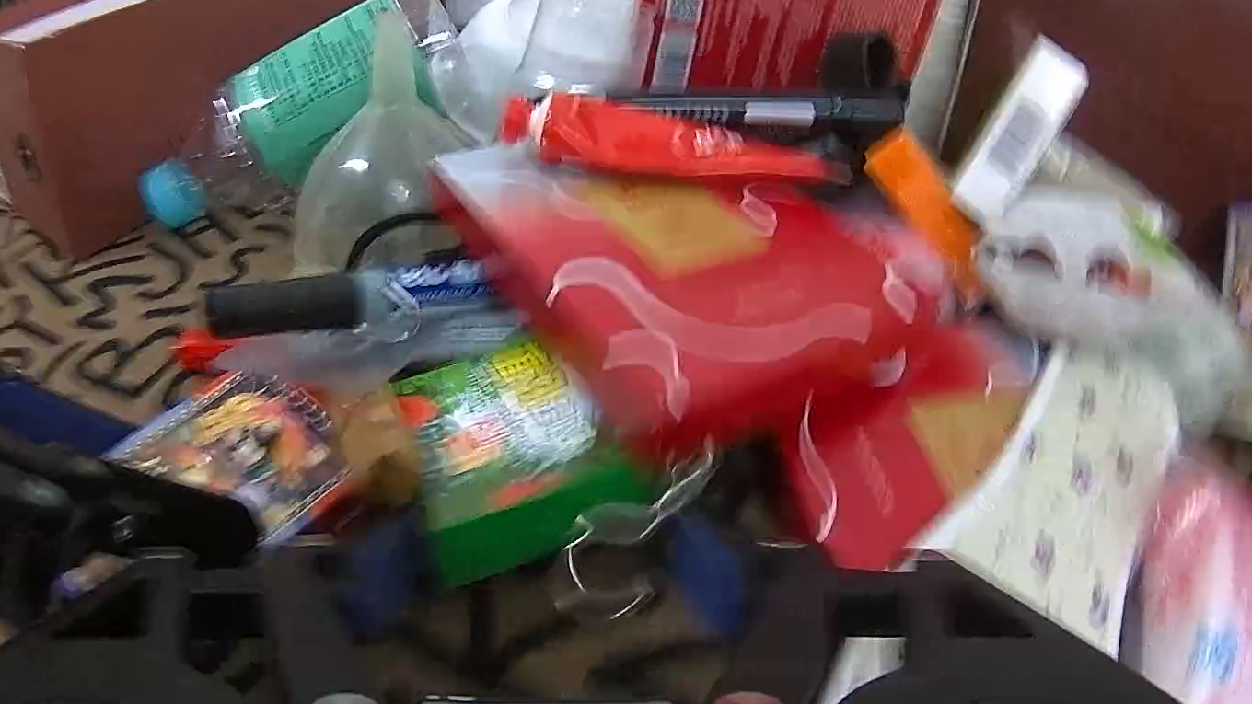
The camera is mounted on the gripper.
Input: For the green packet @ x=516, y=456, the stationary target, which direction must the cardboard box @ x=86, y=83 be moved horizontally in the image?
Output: right
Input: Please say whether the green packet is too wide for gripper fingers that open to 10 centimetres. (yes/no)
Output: no
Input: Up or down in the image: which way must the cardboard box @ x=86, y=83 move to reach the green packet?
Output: down
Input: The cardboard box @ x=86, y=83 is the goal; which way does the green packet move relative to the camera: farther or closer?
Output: farther
